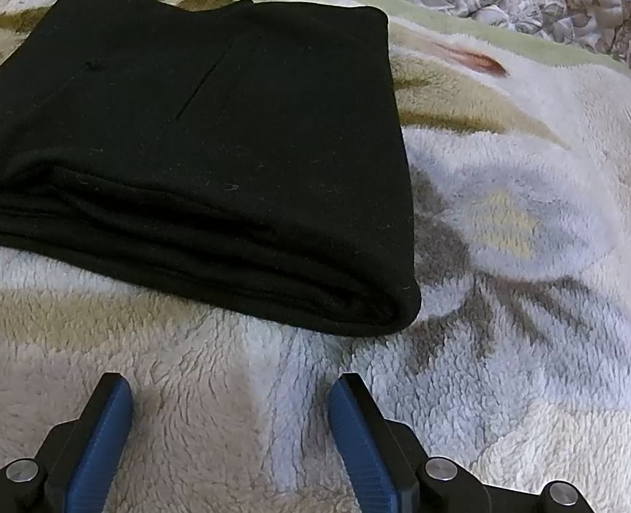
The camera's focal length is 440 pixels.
Q: Please report the distance between the lens and the spot at (46, 461). Give it in m. No need to be exact.
A: Around 0.07 m
Q: How far off is the spot at (147, 299) from whoever took this picture? Give it in m. No need to be exact.
A: Around 0.13 m
Q: Depth estimate for the spot at (322, 79), please. Give it in m. No need to be exact.
A: Around 0.17 m
Q: I need the actual distance from the spot at (381, 272) to the spot at (147, 299), not the on-screen one. Give it in m. No need to be exact.
A: Around 0.07 m
Q: How far does the camera sit from the spot at (381, 272)? Give it in m. No need to be exact.
A: Around 0.12 m
Q: Which one is closer up, the spot at (60, 107) or the spot at (75, 161)?
A: The spot at (75, 161)
Q: How far from the camera would you say the spot at (331, 18) is? Give it in m. No need to be exact.
A: Around 0.21 m
Q: I want to know how far the spot at (331, 18) is from the spot at (75, 161). Give it in m. No need to be exact.
A: Around 0.16 m
